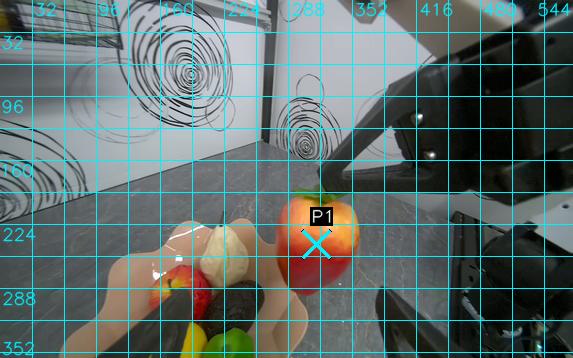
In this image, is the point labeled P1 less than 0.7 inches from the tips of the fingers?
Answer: No.
